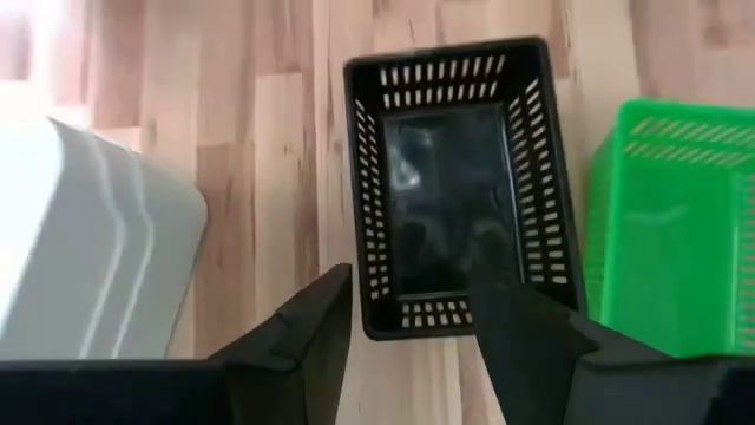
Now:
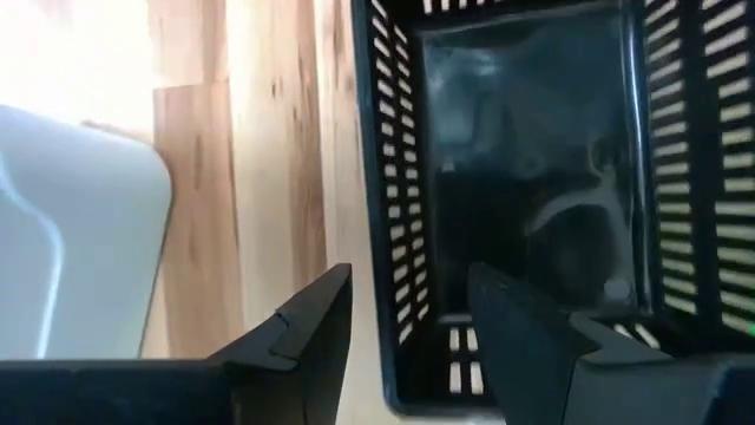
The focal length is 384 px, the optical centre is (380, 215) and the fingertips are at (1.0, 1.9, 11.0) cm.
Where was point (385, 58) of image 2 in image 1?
[362, 132]
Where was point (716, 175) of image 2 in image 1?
[545, 202]
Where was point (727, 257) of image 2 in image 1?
[553, 256]
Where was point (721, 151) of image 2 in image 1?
[543, 187]
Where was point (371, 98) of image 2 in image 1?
[355, 154]
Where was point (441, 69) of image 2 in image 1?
[396, 140]
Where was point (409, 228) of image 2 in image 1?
[377, 238]
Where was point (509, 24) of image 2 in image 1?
[437, 115]
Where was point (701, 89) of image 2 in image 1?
[533, 155]
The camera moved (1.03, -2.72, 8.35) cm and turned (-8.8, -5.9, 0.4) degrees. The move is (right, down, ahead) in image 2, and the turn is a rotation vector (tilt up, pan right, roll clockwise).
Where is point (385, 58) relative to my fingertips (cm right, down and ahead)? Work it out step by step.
Match in image 1: (362, 132)
Lens distortion: small
With the camera's turn undone = (362, 132) rotated by (8.8, 5.9, -0.4) degrees = (401, 68)
Disparity in x = 401 - 385 = 16 px
Pixels from centre = 401 - 380 = 21 px
Depth = (focal length · move right - pixels from centre · move ahead) / disparity = (384 · 1.03 - 21 · 8.35) / 16 = (395.52 - 175.35) / 16 = 220.17 / 16 = 13.8 cm
Right of the camera = (x - centre x) · depth / focal length = (385 - 380) · 13.8 / 384 = 0.2 cm
Down from the camera = (y - centre y) · depth / focal length = (58 - 215) · 13.8 / 384 = -5.6 cm
Offset = (right, down, depth) - fingertips = (0.2, -5.6, 13.8) - (1.0, 1.9, 11.0) = (-0.8, -7.5, 2.8) cm
Between the fingers? no
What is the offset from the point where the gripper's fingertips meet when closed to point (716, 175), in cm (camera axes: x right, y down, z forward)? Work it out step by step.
Match in image 1: (545, 202)
Lens distortion: small
With the camera's turn undone = (545, 202) rotated by (8.8, 5.9, -0.4) degrees = (597, 138)
Disparity in x = 597 - 716 = -119 px
Pixels from centre = 597 - 380 = 217 px
Depth = (focal length · move right - pixels from centre · move ahead) / disparity = (384 · 1.03 - 217 · 8.35) / (-119) = (395.52 - 1811.95) / (-119) = -1416.43 / (-119) = 11.9 cm
Right of the camera ≈ 10.6 cm
Down from the camera ≈ -1.3 cm
Offset = (right, down, depth) - fingertips = (10.6, -1.3, 11.9) - (1.0, 1.9, 11.0) = (9.6, -3.2, 0.9) cm
Between the fingers? no
